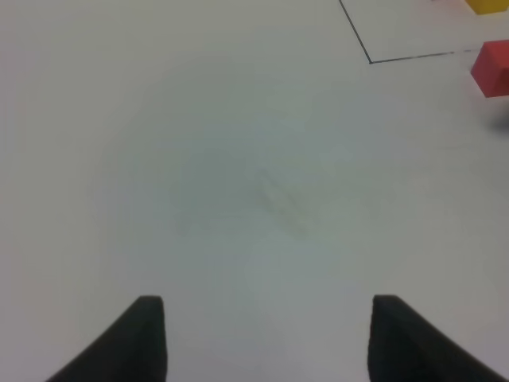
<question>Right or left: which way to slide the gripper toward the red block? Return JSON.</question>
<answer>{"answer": "right"}</answer>
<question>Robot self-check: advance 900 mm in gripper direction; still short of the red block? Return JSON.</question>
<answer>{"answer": false}</answer>
